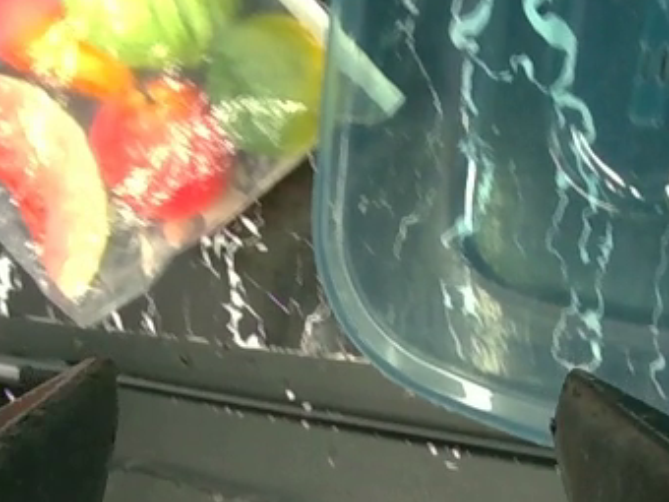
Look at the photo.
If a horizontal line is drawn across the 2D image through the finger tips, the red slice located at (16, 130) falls above it.
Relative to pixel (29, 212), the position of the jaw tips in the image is lower.
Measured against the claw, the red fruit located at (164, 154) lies left.
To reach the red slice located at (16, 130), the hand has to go left.
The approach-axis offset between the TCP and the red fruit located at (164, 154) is 24.0 cm.
